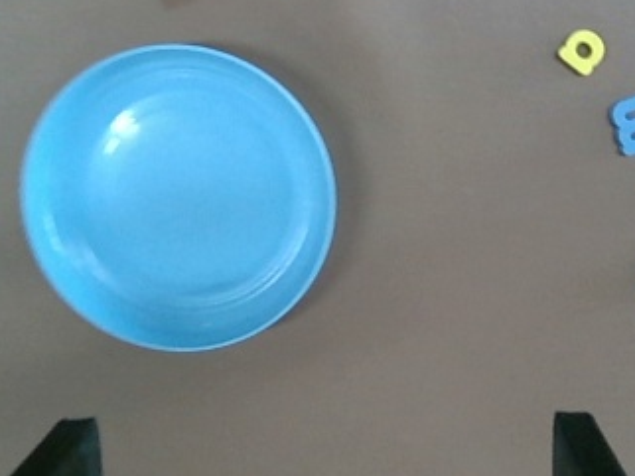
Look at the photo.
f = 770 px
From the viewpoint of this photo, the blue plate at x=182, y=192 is 502 millimetres away.
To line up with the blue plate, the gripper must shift left.
